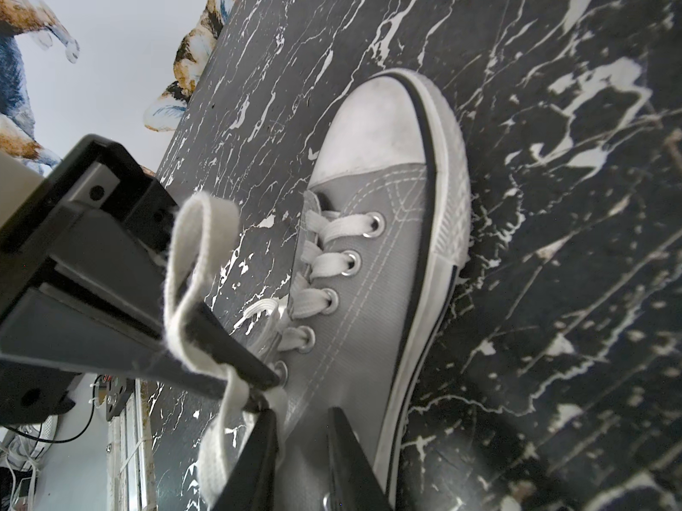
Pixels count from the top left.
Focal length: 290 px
Which side of the fingers is the white toe cap at x=372, y=137 on, and how far over?
=> right 0.025 meters
If the hand keeps moving straight where it points, how far until the fingertips are level with the shoe at x=384, y=231?
=> 0.039 meters
For the shoe at x=384, y=231, what's the left/right correction for the gripper?
=> right 0.025 meters
With 0.054 meters more along my pointing direction, would I still be short of the white toe cap at x=372, y=137?
=> yes
wrist camera: gripper needs up or down to point at the shoe at x=384, y=231?
=> up
